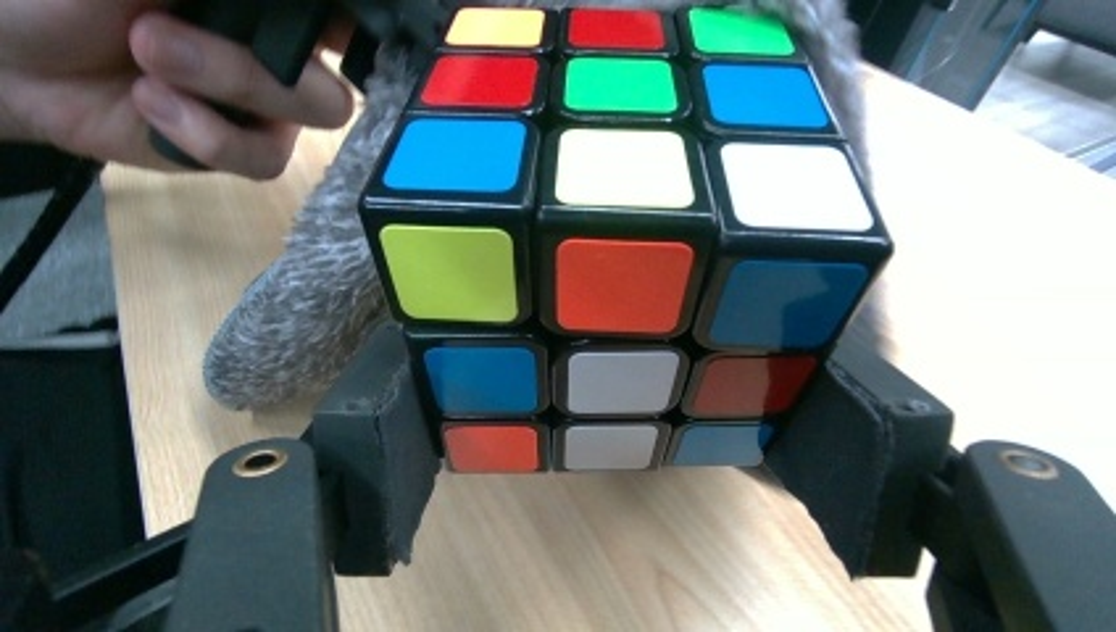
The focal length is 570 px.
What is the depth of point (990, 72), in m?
1.618
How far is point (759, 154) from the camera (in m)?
0.070
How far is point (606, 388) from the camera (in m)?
0.083
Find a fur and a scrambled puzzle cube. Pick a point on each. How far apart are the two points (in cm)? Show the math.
Fur: pixel (288, 338), depth ≈ 16.1 cm
Scrambled puzzle cube: pixel (630, 240), depth ≈ 6.4 cm
Difference in the image plane ≈ 8.5 cm
Depth difference = 16.1 − 6.4 = 9.7 cm
Straight-line distance = √(difference in the image plane² + depth difference²) = √(8.5² + 9.7²) = 12.9 cm
